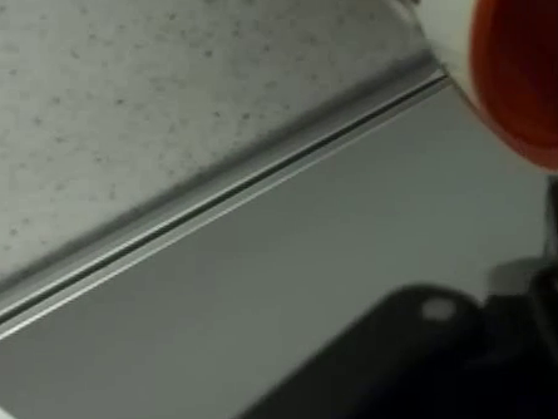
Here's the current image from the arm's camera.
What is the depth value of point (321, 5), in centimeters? 24.7cm
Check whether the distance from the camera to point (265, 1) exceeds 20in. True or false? false
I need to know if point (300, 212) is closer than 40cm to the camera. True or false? true
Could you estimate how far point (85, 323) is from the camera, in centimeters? 27.1cm
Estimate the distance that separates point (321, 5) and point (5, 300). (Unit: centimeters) 11.2cm
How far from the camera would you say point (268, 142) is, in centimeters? 27.8cm
